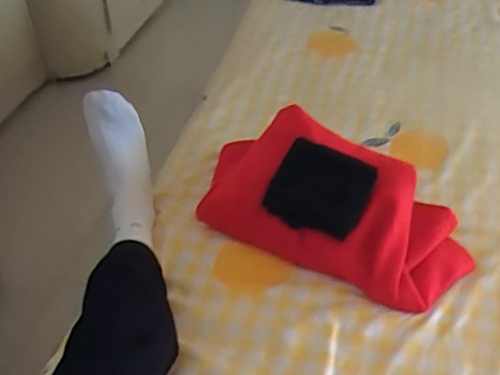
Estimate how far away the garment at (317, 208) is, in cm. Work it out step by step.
Edge pixels: (220, 152), (473, 265)
Actual size ≈ 39.0 cm
Apparent size = √((473 - 220)² + (265 - 152)²) = 277 px
Focal length ≈ 530 px
Depth = focal length × actual size / apparent size = 530 × 39.0 / 277 = 74.6 cm
